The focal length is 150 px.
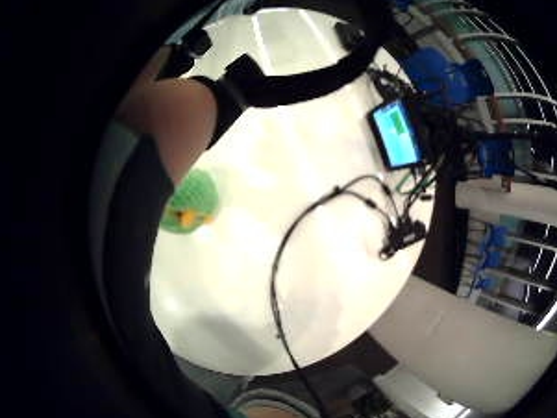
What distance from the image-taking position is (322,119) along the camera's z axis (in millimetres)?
223

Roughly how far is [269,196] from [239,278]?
14.3 cm

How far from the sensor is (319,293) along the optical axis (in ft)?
0.82

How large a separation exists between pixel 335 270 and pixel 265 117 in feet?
0.96

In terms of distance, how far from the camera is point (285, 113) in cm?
21.9

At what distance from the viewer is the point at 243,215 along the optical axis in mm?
230

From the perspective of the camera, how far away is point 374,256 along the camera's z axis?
0.25 meters

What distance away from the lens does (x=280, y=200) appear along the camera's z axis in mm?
233

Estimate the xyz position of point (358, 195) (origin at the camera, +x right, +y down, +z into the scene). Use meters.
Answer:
(0.135, -0.025, 0.234)

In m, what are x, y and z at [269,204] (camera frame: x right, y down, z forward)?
(-0.014, -0.007, 0.232)

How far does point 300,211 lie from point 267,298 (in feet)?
0.54

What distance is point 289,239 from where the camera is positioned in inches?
9.44

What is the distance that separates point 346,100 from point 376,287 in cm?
40.7

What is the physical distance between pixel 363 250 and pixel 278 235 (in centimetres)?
16.5

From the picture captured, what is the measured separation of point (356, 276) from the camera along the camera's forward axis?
253mm

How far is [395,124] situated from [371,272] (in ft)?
0.97

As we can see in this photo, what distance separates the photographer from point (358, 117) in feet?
0.74

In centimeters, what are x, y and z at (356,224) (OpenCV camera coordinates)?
(13.7, 2.9, 24.5)
